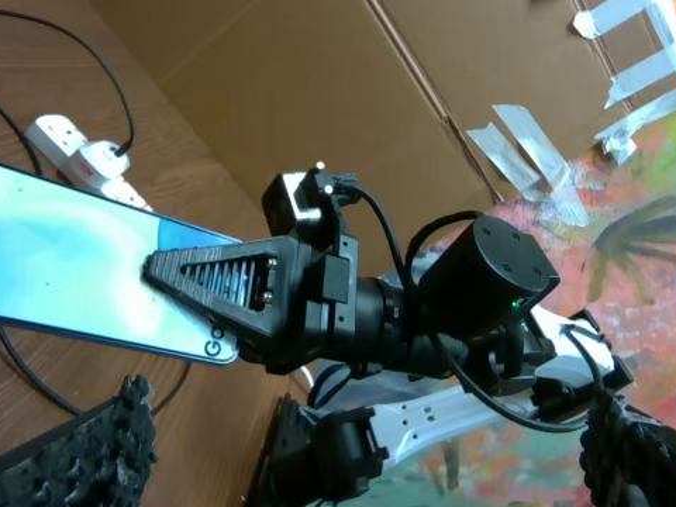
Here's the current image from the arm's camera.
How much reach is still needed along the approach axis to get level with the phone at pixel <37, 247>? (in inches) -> 4.8 in in the pointing direction.
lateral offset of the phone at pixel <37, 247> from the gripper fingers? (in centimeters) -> Best guess: 15.9 cm left.
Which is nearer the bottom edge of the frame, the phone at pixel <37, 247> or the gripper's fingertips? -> The gripper's fingertips are nearer the bottom of the frame than the phone at pixel <37, 247>.
